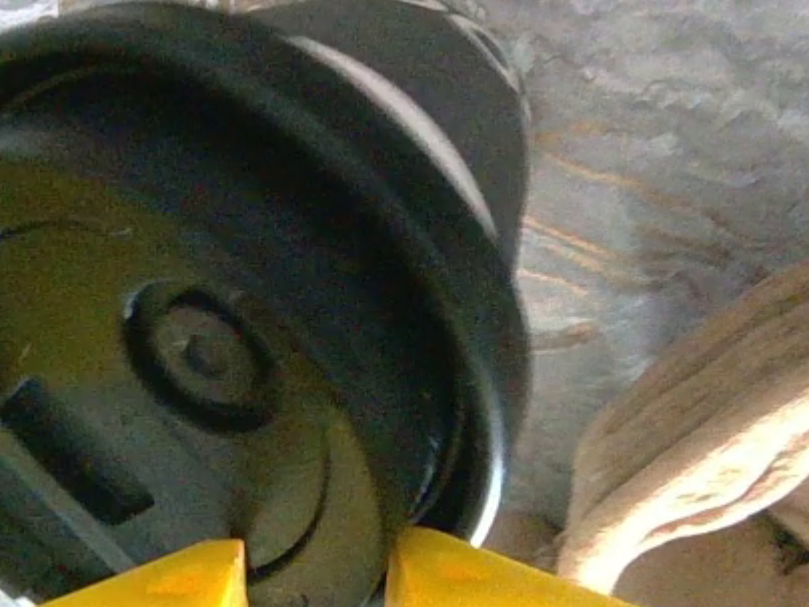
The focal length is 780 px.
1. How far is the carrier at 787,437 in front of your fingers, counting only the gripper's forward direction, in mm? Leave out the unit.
22
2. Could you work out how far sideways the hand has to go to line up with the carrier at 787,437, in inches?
right 2.7
